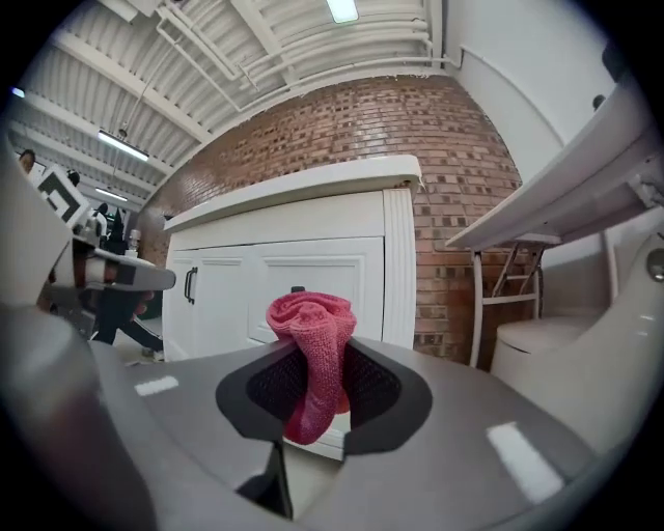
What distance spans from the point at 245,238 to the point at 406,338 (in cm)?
41.3

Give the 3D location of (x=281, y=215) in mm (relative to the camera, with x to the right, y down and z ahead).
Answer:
(-111, -106, 341)

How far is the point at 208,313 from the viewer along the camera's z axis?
1.283 ft

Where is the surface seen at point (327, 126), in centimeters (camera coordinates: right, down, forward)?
(-2.1, -100.7, 95.0)

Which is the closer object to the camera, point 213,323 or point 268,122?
point 213,323

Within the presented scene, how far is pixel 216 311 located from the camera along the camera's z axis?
1.240ft

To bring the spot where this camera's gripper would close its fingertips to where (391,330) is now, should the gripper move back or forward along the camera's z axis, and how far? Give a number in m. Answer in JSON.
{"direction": "forward", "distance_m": 0.126}

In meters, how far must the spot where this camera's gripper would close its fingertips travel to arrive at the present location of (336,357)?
0.026

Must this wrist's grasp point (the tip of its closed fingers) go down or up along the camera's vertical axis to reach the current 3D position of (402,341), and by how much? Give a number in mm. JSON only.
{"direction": "down", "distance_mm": 76}

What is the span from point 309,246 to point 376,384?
263 mm

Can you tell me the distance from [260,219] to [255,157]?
122.4 centimetres

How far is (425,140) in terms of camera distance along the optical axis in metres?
0.709

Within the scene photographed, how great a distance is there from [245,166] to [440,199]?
1.500 m

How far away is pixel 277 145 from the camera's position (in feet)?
3.529

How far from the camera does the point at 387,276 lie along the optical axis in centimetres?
24.9

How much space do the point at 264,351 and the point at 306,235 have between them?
259 millimetres

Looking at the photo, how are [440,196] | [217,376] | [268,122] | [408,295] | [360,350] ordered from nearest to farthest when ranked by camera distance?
[217,376], [360,350], [408,295], [440,196], [268,122]

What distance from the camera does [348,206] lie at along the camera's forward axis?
11.46 inches

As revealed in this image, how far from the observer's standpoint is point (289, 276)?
31.2 cm

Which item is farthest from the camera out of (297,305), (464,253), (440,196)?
(440,196)

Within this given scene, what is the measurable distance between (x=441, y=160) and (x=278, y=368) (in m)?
1.073

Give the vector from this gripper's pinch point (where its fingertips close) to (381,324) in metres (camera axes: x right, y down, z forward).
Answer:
(0.091, 0.050, 0.133)

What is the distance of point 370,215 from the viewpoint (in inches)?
10.80

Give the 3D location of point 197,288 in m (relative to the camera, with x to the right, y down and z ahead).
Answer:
(-0.438, 0.090, 0.424)

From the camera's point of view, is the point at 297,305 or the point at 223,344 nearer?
the point at 297,305

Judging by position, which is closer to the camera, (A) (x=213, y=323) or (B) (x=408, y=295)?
(B) (x=408, y=295)

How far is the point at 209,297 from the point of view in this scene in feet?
1.304
